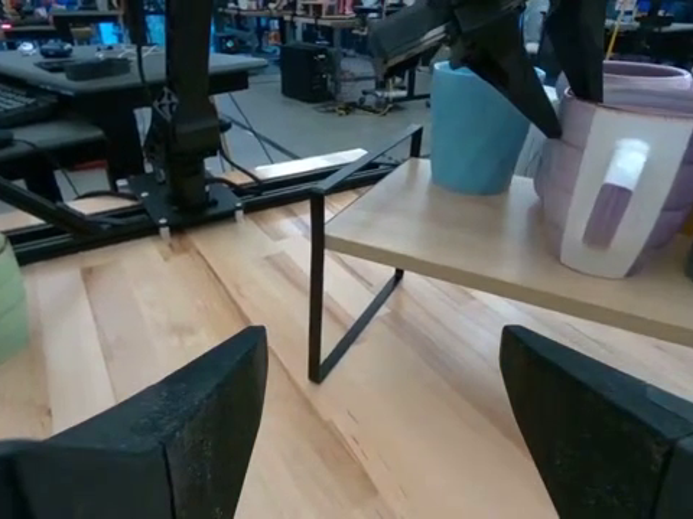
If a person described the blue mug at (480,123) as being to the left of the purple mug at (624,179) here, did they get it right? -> yes
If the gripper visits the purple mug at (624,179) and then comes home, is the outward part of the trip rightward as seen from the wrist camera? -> yes
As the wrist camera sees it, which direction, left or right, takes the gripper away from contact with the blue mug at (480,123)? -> left
